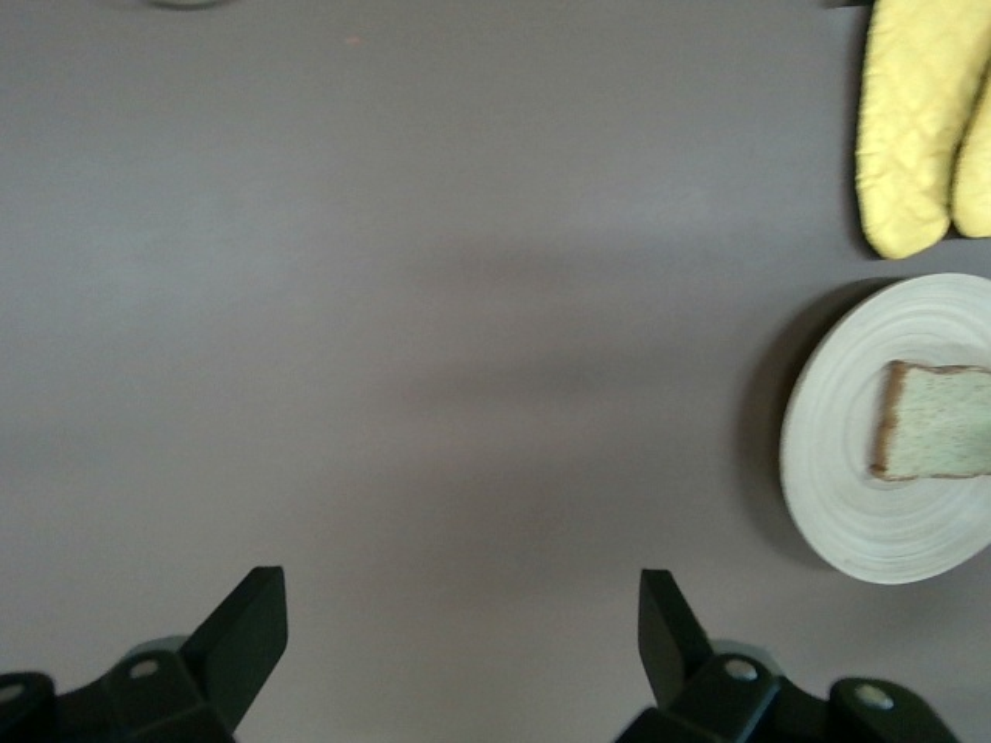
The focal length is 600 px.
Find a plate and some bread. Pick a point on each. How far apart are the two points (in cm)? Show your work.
Plate: pixel (883, 533), depth ≈ 58.9 cm
Bread: pixel (934, 429), depth ≈ 56.5 cm
Gap across the image ≈ 11.0 cm
Depth gap = 58.9 − 56.5 = 2.4 cm
Distance = √(gap across the image² + depth gap²) = √(11.0² + 2.4²) = 11.3 cm
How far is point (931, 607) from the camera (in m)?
0.66
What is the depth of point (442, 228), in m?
0.47
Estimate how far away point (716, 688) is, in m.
0.10
